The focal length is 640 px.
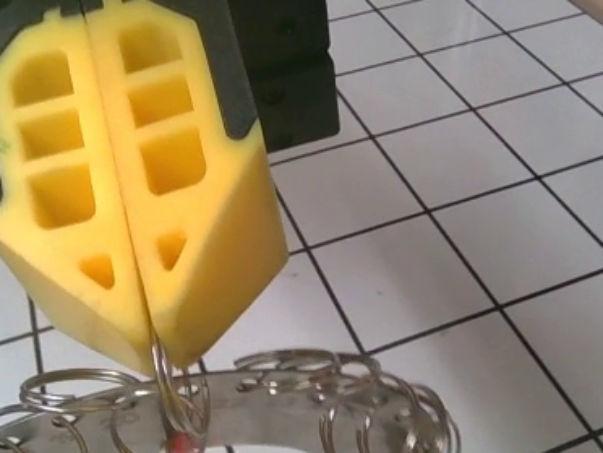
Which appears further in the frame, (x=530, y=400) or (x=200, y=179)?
(x=530, y=400)

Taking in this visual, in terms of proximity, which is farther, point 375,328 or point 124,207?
point 375,328

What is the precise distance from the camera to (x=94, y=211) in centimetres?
11.1

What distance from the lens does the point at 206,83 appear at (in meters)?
0.110

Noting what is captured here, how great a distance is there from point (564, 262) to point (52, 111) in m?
0.421

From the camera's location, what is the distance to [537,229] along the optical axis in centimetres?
48.2

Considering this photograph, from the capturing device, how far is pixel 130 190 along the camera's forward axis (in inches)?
4.07

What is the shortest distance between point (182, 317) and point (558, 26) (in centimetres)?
68.7

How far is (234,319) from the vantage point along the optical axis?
0.371ft

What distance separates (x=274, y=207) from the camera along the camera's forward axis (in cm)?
11.5

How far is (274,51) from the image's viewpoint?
15.9 centimetres

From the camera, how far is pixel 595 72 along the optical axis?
62.2 cm

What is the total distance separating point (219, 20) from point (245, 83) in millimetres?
14

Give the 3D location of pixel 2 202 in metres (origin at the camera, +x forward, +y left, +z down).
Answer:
(0.103, 0.049, -0.004)

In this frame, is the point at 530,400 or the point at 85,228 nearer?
the point at 85,228

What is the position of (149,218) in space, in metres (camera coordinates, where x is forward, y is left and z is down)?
(0.102, 0.024, -0.001)

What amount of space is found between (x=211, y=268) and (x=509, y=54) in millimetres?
616

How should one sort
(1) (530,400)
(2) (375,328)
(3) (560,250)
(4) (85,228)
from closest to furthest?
(4) (85,228) → (1) (530,400) → (2) (375,328) → (3) (560,250)

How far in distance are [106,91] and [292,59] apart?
0.063 metres

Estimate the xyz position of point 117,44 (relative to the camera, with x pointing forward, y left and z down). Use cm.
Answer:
(11.3, 3.2, -3.2)

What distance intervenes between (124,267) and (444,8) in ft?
2.255

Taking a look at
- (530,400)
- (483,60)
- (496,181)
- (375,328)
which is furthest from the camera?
(483,60)

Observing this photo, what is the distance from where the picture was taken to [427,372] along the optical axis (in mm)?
400
